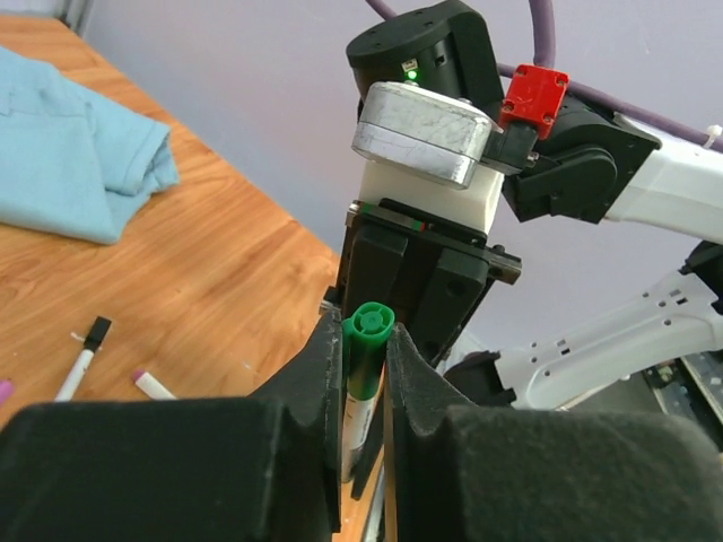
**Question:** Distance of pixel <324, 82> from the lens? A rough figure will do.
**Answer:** About 65 centimeters

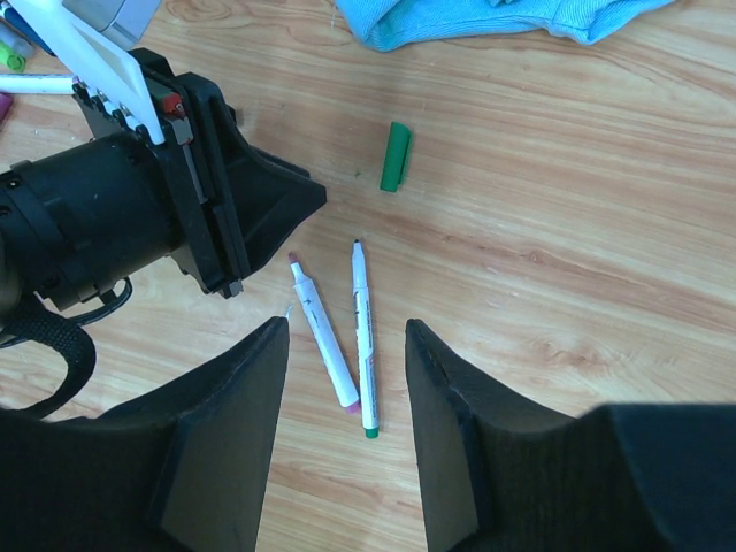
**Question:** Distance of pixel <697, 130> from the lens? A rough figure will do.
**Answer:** About 26 centimeters

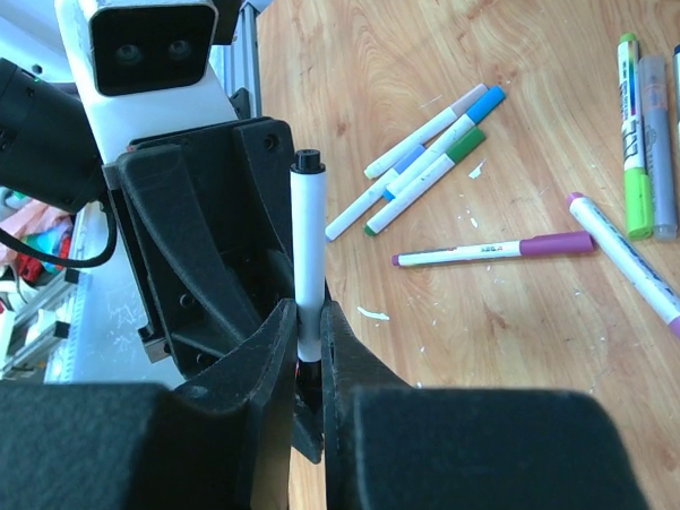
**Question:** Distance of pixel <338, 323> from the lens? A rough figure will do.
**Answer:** About 12 centimeters

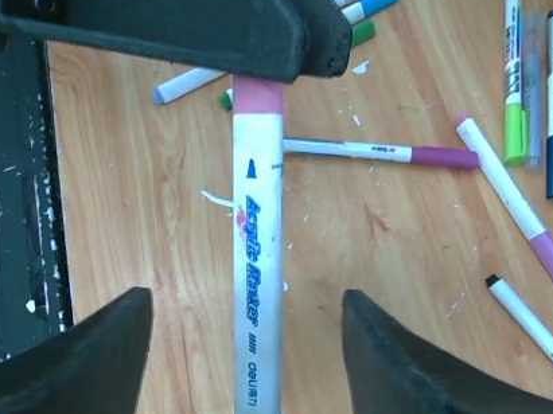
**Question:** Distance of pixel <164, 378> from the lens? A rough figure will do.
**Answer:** About 31 centimeters

